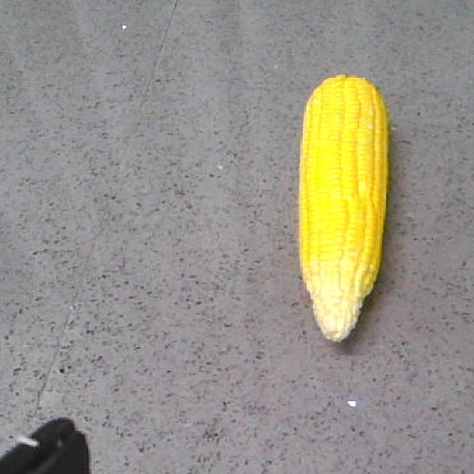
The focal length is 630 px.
[request] Quick check: is the corn left or right of the hand in the frame?
[reply] right
[request] Say the robot moves its gripper 17 in forward in the direction it's pointing. Would the fingertips end up past where they'd be level with the corn? Reply YES or NO.
[reply] YES
